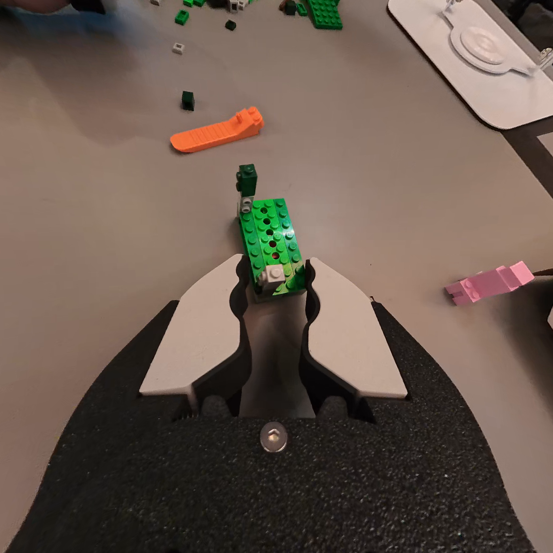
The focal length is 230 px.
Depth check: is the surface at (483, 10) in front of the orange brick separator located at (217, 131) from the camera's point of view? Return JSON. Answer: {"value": false}
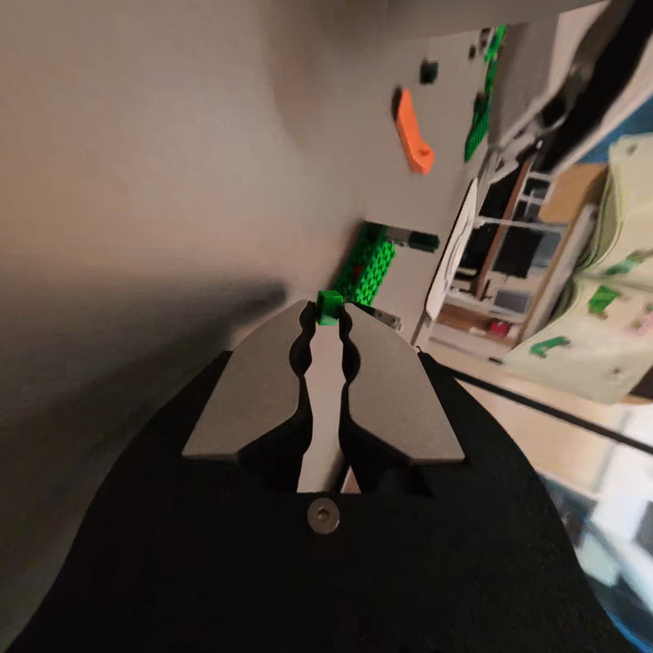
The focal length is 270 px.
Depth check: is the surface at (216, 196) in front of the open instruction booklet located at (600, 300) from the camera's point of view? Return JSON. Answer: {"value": true}
